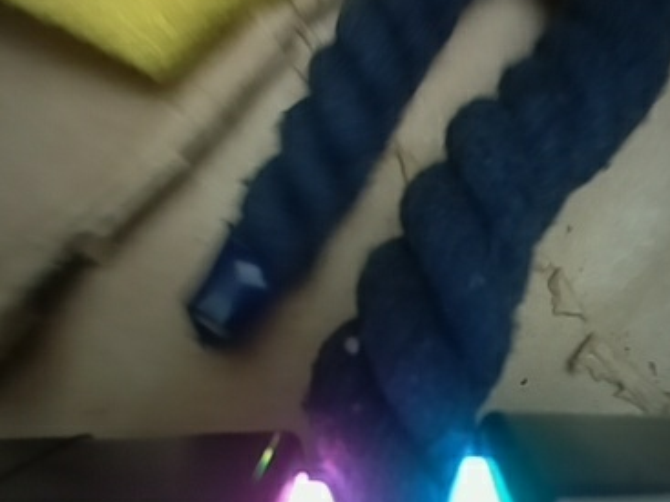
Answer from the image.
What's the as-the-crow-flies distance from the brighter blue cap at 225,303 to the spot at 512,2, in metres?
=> Around 0.070 m
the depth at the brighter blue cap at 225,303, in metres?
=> Around 0.094 m
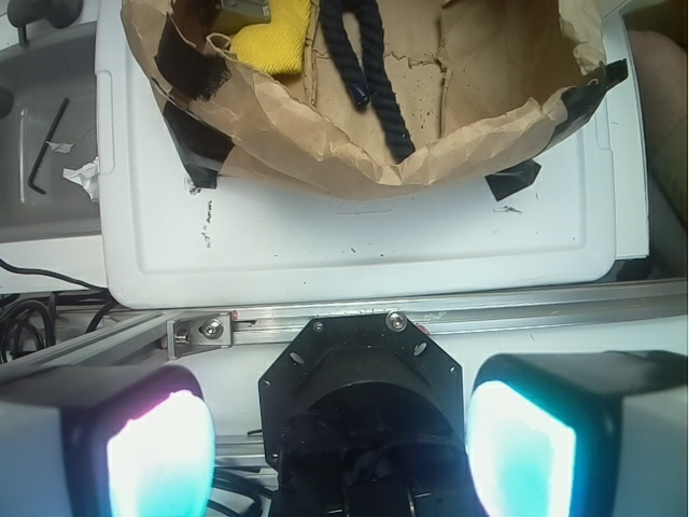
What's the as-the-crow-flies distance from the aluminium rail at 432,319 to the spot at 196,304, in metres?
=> Around 0.178 m
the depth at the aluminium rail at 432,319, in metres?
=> Around 0.264 m
